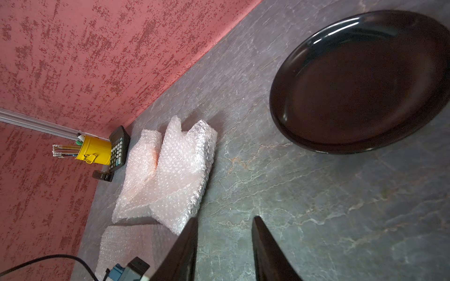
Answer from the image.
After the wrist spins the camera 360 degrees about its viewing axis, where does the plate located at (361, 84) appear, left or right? right
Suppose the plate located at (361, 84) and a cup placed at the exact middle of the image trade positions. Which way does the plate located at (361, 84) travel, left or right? left
